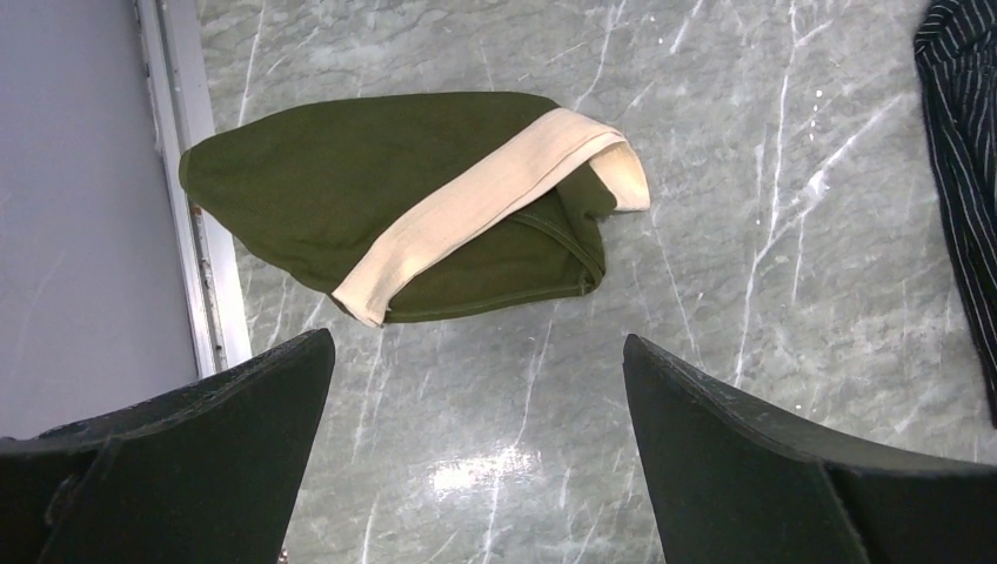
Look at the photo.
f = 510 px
Please estimate the fingertips' distance from the striped cloth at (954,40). No need to be exact. Don't use digits.

Fifteen inches.

